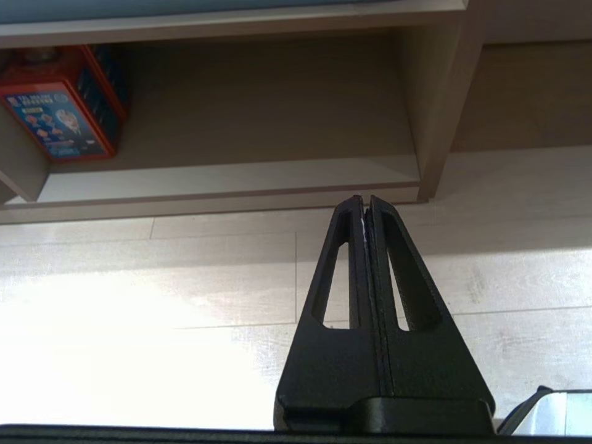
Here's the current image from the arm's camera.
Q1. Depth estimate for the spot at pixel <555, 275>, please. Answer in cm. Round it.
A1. 72

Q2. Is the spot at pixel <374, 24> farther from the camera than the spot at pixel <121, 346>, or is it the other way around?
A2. spot at pixel <121, 346>

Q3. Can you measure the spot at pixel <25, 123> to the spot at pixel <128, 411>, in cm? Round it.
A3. 57

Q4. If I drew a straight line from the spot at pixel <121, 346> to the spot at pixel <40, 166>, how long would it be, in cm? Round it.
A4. 41

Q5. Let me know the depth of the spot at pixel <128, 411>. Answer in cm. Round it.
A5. 68

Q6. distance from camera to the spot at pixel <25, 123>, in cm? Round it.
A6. 80

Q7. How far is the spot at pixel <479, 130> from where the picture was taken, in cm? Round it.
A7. 92

